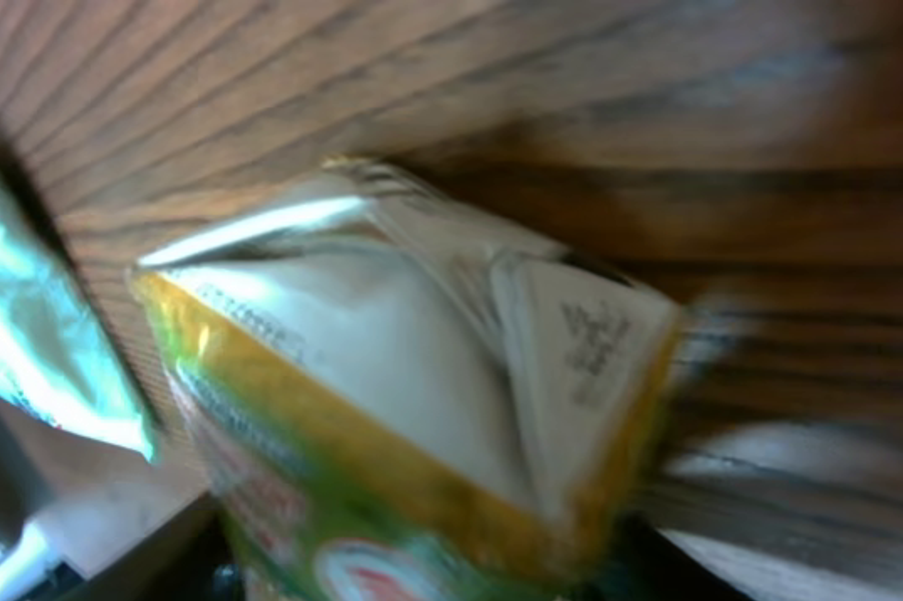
[request] Distance of the packet seen at (415, 361) from the gripper fingertips?
[reply] 1.8 inches away.
